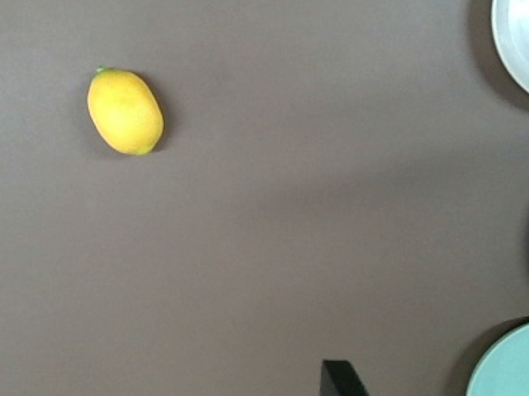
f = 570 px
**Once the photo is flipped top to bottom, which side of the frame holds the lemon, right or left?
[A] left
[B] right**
[A] left

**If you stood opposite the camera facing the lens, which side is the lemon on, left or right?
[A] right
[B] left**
[A] right

